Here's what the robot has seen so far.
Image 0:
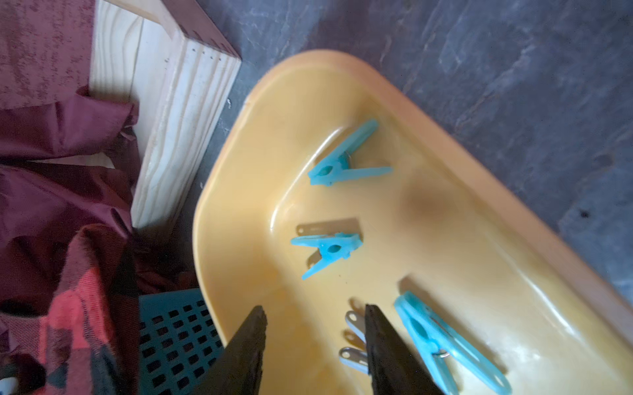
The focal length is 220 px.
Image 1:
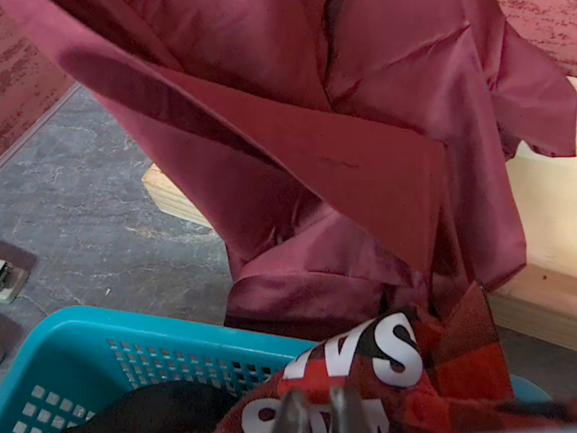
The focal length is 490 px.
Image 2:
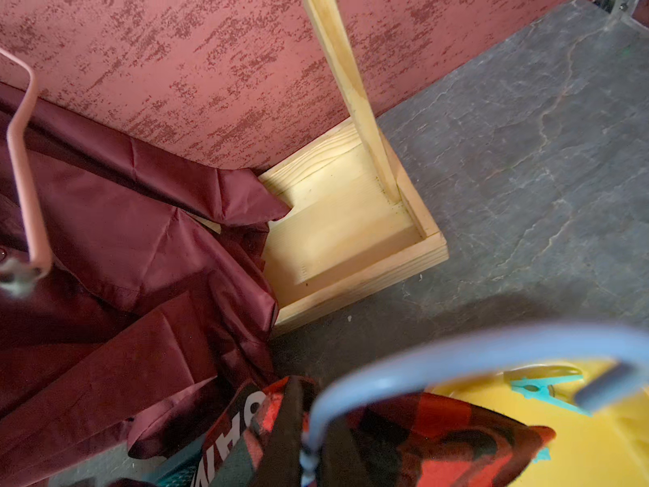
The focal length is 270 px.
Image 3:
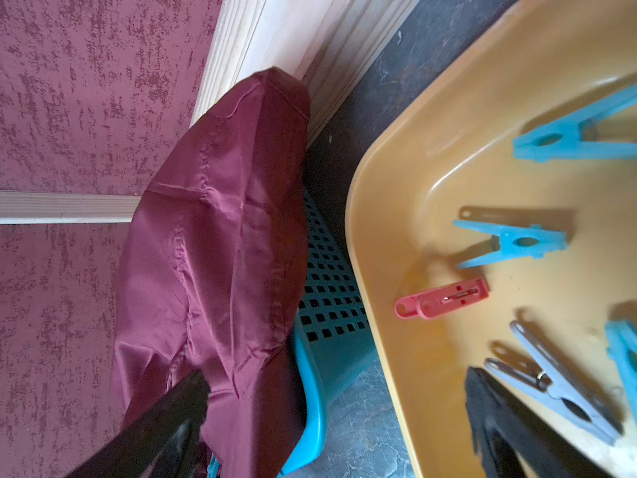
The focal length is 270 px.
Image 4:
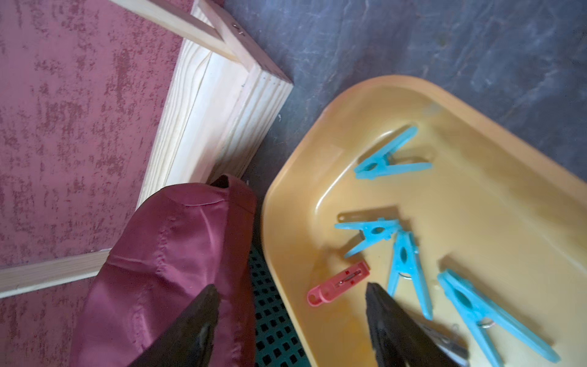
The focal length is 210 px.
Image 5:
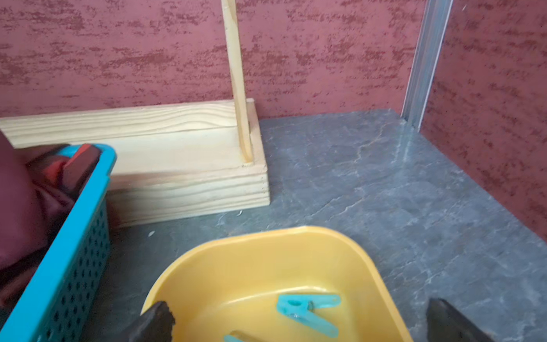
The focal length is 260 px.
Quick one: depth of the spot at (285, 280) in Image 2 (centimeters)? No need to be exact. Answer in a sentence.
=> Looking through the camera, the spot at (285, 280) in Image 2 is about 43 centimetres away.
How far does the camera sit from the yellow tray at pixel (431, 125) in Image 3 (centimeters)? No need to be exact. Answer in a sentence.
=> From the look of it, the yellow tray at pixel (431, 125) in Image 3 is 14 centimetres from the camera.
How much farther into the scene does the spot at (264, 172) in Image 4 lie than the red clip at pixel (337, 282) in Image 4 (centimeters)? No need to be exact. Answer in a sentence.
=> The offset in depth of the spot at (264, 172) in Image 4 relative to the red clip at pixel (337, 282) in Image 4 is 13 centimetres.
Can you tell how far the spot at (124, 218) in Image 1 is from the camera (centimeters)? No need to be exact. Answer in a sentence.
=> Measured from the camera, the spot at (124, 218) in Image 1 is 54 centimetres away.
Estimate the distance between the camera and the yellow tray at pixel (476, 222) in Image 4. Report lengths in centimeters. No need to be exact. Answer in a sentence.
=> From the look of it, the yellow tray at pixel (476, 222) in Image 4 is 13 centimetres from the camera.
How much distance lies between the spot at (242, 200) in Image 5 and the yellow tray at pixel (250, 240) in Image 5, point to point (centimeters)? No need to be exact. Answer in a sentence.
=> In the real scene, the spot at (242, 200) in Image 5 and the yellow tray at pixel (250, 240) in Image 5 are separated by 12 centimetres, point to point.
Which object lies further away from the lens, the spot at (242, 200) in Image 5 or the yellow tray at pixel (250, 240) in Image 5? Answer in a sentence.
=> Ranking the spot at (242, 200) in Image 5 and the yellow tray at pixel (250, 240) in Image 5 by depth, the farther comes out as the spot at (242, 200) in Image 5.
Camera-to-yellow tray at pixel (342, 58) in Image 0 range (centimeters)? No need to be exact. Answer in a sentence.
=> From the look of it, the yellow tray at pixel (342, 58) in Image 0 is 8 centimetres from the camera.
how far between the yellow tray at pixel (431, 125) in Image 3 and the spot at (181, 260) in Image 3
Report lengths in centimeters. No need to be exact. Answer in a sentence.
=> Going straight from the yellow tray at pixel (431, 125) in Image 3 to the spot at (181, 260) in Image 3 covers 19 centimetres.
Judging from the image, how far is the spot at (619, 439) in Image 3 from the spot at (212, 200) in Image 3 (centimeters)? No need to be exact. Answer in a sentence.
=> The Euclidean distance from the spot at (619, 439) in Image 3 to the spot at (212, 200) in Image 3 measures 25 centimetres.
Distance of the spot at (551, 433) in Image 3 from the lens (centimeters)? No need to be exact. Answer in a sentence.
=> The distance from the camera to the spot at (551, 433) in Image 3 comes out to 7 centimetres.
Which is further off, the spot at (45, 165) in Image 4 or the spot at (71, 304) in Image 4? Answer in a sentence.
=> Of the pair the spot at (45, 165) in Image 4 and the spot at (71, 304) in Image 4, the one farther out is the spot at (71, 304) in Image 4.
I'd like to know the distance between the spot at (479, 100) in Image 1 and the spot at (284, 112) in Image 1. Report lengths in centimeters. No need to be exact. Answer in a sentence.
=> In the real scene, the spot at (479, 100) in Image 1 and the spot at (284, 112) in Image 1 are separated by 25 centimetres, point to point.
